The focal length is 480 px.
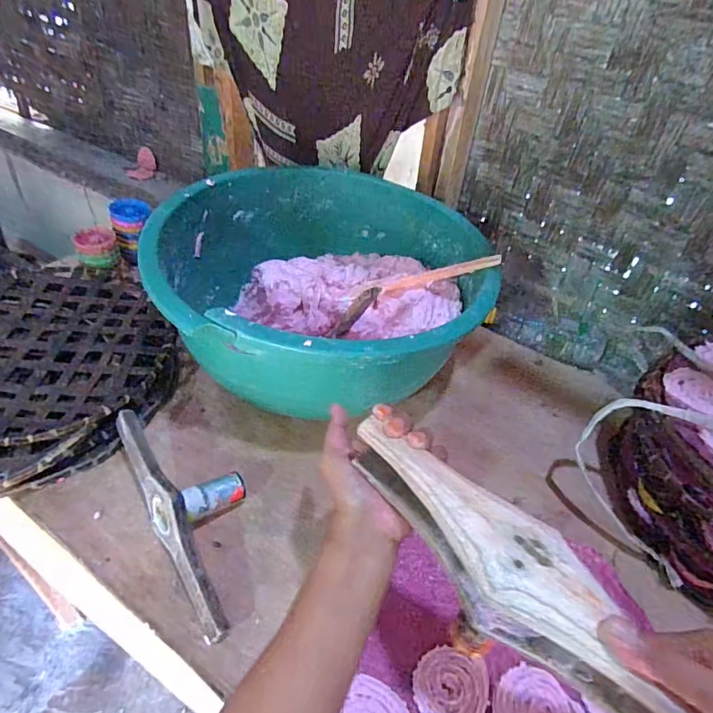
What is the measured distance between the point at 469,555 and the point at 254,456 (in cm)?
35.6

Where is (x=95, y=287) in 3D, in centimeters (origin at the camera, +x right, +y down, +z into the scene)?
(-41.0, -10.9, 75.6)

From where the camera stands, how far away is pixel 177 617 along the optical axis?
1.485ft

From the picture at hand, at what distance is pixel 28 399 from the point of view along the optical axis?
571mm

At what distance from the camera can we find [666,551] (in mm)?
535

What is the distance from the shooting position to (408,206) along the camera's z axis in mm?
774

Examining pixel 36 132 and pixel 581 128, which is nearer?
pixel 581 128

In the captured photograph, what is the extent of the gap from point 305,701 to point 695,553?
1.388 feet

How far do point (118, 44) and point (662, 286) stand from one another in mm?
1388

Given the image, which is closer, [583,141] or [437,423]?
[437,423]

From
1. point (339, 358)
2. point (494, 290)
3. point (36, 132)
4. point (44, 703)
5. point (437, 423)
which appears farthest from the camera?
point (36, 132)

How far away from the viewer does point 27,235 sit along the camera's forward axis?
1.642 metres

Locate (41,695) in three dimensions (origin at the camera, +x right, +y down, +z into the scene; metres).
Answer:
(-0.749, 0.806, 1.146)

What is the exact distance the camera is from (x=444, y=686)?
0.429 m

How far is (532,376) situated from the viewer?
30.06 inches

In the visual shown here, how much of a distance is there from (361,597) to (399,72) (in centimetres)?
71.9

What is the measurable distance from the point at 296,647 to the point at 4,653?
132.2 cm

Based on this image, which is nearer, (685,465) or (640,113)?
(685,465)

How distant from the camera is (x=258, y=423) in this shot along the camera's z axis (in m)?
0.645

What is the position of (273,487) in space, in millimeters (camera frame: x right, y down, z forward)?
(-99, 157, 578)

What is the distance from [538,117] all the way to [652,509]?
0.612 meters

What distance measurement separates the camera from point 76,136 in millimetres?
1431

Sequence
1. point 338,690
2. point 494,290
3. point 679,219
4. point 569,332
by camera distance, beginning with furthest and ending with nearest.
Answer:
point 569,332 → point 679,219 → point 494,290 → point 338,690
